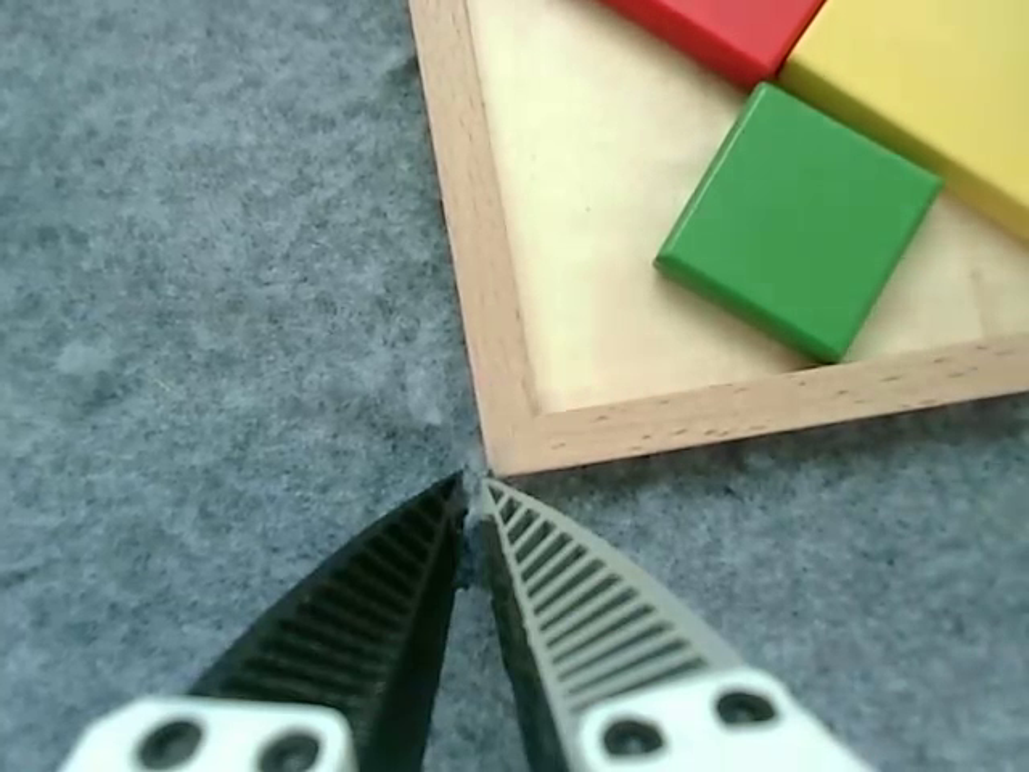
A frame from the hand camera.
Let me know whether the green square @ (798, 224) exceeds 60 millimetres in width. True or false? False.
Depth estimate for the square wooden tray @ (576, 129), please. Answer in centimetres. Approx. 13.1 centimetres.
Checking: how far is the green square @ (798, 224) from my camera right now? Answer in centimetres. Approx. 11.8 centimetres.
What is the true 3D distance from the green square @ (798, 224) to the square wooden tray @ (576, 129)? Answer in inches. Approx. 1.7 inches.
